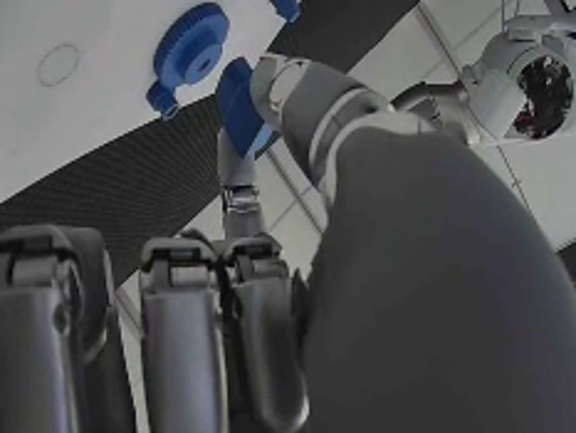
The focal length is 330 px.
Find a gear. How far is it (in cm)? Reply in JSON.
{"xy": [189, 43], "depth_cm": 20.9}
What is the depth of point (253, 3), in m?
0.264
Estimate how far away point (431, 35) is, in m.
1.365
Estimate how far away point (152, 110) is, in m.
0.263
